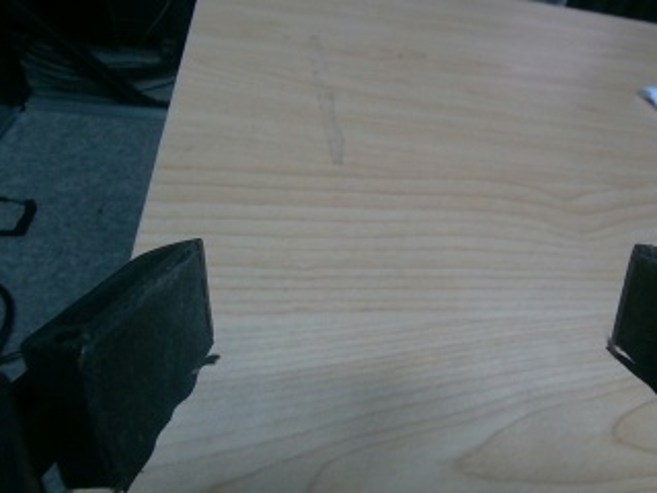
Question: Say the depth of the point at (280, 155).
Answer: The camera sees the point at (280, 155) at a depth of 0.221 m.

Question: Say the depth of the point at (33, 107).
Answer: The camera sees the point at (33, 107) at a depth of 1.313 m.

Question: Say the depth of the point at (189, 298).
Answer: The camera sees the point at (189, 298) at a depth of 0.086 m.

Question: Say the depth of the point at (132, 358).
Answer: The camera sees the point at (132, 358) at a depth of 0.068 m.

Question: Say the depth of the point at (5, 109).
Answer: The camera sees the point at (5, 109) at a depth of 1.293 m.

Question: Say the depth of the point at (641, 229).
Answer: The camera sees the point at (641, 229) at a depth of 0.218 m.

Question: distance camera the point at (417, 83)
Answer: The point at (417, 83) sits 0.296 m from the camera.

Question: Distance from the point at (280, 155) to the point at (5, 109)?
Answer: The segment joining the point at (5, 109) and the point at (280, 155) has a length of 1.406 m.

